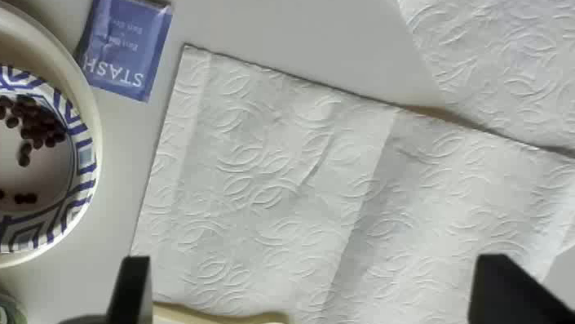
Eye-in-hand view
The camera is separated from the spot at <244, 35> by 0.48 m.
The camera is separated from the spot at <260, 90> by 0.49 m.
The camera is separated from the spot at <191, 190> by 0.50 m.
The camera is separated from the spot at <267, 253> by 0.52 m.
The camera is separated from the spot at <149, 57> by 0.47 m.
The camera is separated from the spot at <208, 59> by 0.47 m.
